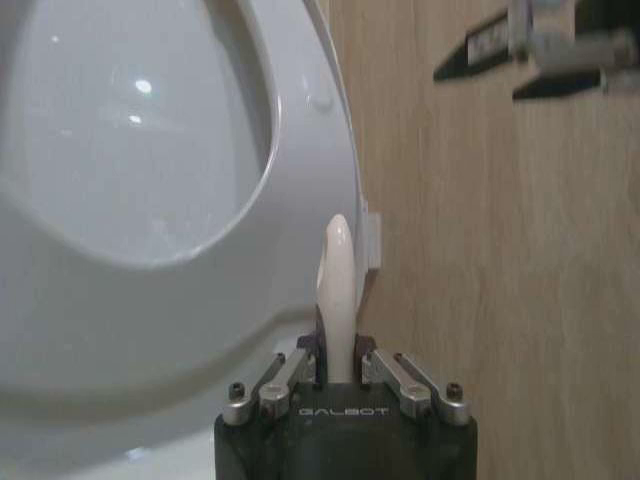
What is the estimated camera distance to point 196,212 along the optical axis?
0.288 m

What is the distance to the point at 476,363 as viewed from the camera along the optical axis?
22.58 inches

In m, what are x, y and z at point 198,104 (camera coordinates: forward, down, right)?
(0.316, -0.099, -0.119)

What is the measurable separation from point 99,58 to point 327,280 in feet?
0.819

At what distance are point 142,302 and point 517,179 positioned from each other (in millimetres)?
541

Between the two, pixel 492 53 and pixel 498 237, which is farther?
pixel 498 237

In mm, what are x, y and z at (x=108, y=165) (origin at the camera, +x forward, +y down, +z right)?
(257, -45, -169)

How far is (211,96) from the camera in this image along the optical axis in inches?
12.76

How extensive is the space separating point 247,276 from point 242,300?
1.6 centimetres

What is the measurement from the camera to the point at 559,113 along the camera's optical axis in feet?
1.556

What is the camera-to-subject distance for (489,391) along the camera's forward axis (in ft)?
1.817

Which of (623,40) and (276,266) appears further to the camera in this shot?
(276,266)

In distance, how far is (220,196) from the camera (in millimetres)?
303

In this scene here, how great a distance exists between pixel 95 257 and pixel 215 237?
0.250 feet

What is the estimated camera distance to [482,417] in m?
0.565

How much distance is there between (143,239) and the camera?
25.7 centimetres

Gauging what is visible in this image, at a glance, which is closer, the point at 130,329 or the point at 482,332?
the point at 130,329

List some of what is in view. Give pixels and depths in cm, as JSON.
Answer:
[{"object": "toilet brush", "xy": [338, 290], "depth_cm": 17.6}]
